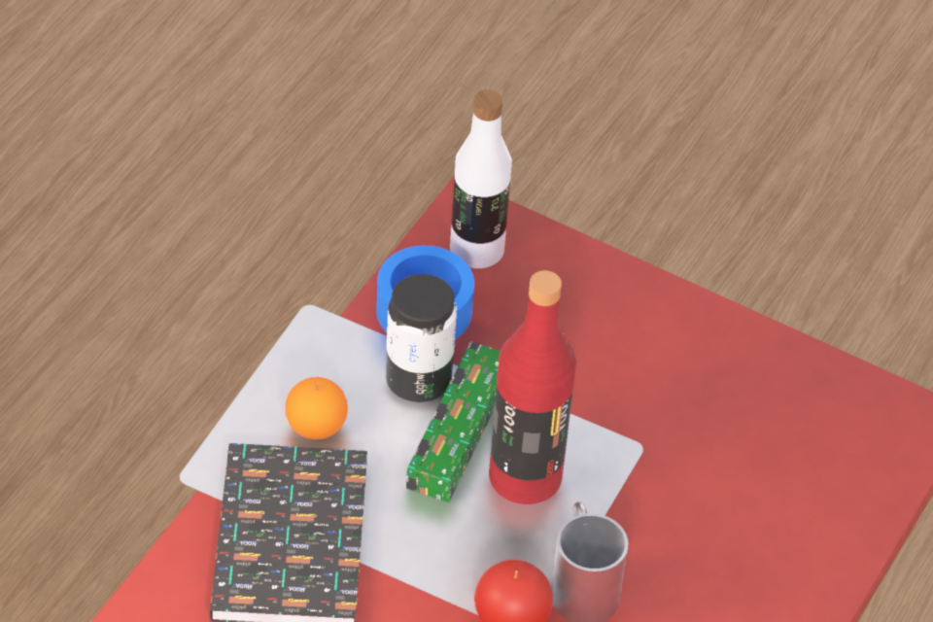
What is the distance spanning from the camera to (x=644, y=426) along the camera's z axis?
9.771ft

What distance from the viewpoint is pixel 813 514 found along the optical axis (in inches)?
114.71

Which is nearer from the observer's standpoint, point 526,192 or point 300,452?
point 300,452

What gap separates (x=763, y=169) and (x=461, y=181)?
4.997 feet

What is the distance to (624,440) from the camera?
2.964 m

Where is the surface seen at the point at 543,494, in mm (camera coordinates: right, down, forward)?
(79, 187, 2898)

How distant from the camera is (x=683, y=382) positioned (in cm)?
301.9

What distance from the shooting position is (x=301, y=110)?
4504 millimetres

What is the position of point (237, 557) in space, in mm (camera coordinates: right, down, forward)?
(-227, 244, 2821)

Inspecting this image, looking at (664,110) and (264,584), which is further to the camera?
(664,110)

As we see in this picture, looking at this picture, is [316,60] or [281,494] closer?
[281,494]

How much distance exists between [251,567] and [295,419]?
0.177 meters

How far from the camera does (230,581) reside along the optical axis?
2.801 m

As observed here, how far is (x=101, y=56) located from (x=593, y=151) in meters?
0.805

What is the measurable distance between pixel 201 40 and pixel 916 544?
1437 mm

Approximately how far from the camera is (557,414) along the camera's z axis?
2803 mm

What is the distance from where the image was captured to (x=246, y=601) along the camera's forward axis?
2.787m
